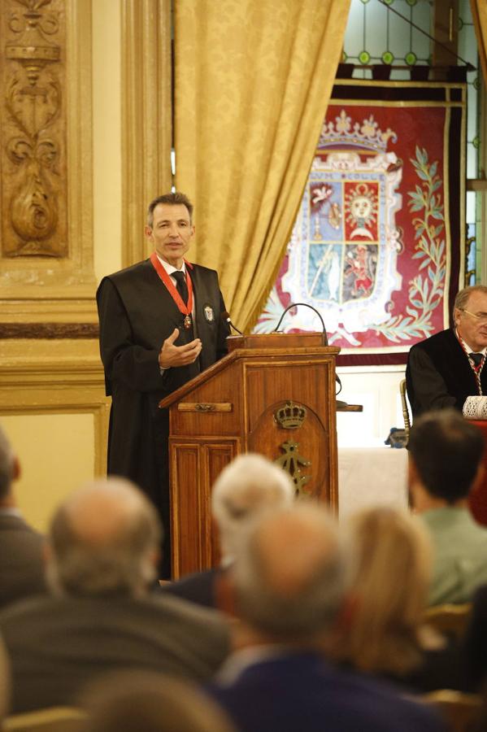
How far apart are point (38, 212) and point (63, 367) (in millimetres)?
847

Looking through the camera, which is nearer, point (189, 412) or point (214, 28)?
point (189, 412)

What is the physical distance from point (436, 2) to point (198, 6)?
2.65 m

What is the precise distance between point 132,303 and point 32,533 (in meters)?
4.05

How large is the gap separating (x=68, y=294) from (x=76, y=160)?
72 centimetres

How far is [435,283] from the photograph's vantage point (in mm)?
13013

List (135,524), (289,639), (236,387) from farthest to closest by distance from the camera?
(236,387), (135,524), (289,639)

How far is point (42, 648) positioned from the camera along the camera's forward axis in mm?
2909

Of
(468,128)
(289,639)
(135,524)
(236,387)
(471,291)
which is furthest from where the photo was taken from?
(468,128)

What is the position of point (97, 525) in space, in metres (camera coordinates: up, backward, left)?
(-0.25, -3.04, 0.23)

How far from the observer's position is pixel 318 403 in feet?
24.5

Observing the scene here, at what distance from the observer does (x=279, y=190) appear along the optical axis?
11.0m

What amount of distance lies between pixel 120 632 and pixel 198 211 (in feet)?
26.5

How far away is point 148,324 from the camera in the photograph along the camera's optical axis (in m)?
8.30

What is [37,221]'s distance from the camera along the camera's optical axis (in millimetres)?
10434

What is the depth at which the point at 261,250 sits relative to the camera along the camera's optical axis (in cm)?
1101

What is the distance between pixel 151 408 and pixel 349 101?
4.99 meters

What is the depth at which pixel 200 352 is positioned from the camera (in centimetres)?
819

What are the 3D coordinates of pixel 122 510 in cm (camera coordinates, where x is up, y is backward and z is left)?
(-23, -306, 19)

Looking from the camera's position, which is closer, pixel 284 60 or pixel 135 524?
pixel 135 524

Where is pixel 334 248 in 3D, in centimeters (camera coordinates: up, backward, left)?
(77, -1284, -60)

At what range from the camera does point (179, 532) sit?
7.62 metres

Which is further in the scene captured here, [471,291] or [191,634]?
[471,291]
